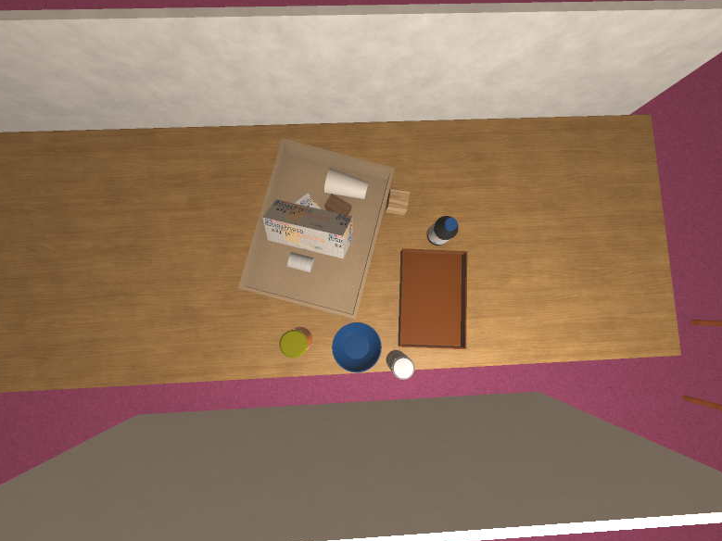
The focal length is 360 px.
The segment joining the can at [399, 364] and the block at [337, 205] has a length of 43.1 cm.
Given point [144, 406] and point [294, 346], the farther one from the lens is point [144, 406].
The block at [337, 205] has a depth from the camera of 95.4 cm.
The depth of the can at [399, 364] is 83.5 cm.
